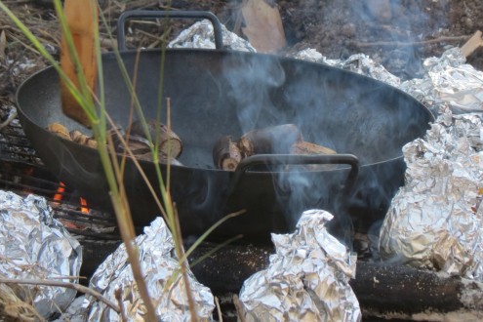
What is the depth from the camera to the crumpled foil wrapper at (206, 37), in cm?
315.0
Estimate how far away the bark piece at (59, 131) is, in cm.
221.5
